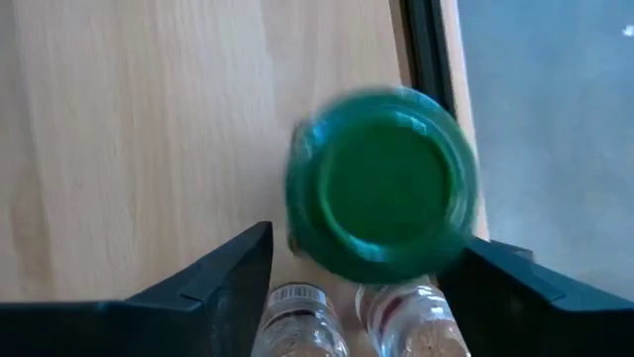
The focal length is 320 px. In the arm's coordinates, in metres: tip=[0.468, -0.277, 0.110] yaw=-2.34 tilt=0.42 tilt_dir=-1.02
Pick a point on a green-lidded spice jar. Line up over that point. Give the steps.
Green-lidded spice jar: at (381, 188)
Where the gripper would land: (353, 233)
Gap right in the image: about -0.003 m
Gap up in the image: about 0.014 m
Image right, in the arm's axes = (cos(yaw), sin(yaw)) = (cos(-2.34), sin(-2.34)) = (-0.696, -0.718)
Image up, in the arm's axes = (-sin(yaw), cos(yaw)) = (0.718, -0.696)
Move = gap right * image right + gap up * image up = -0.003 * (-0.696, -0.718) + 0.014 * (0.718, -0.696) = (0.012, -0.008) m
Target = tip + move = (0.468, -0.277) + (0.012, -0.008) = (0.480, -0.285) m
Distance to move = sqrt(0.012^2 + (-0.008)^2) = 0.014 m
Already lined up (within 0.02 m)? 0.014 < 0.02, so yes
